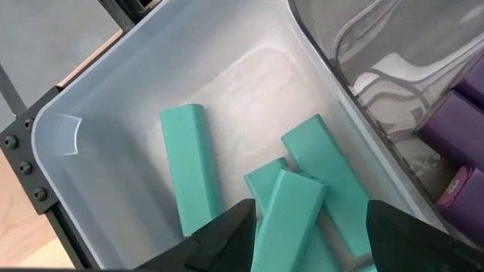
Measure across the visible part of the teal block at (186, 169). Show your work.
Actual size ~ 2.7 cm
Edge pixels: (170, 173), (214, 164)
Size in the image = sqrt((214 - 170)**2 + (173 - 164)**2) = 45 px
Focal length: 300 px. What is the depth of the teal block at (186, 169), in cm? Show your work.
Depth = focal length * actual size / size in the image = 300 * 2.7 / 45 = 18.0 cm
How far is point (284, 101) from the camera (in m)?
0.176
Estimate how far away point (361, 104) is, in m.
0.167
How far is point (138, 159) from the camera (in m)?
0.187
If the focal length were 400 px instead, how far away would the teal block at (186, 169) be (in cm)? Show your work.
Depth = focal length * actual size / size in the image = 400 * 2.7 / 45 = 24.0 cm
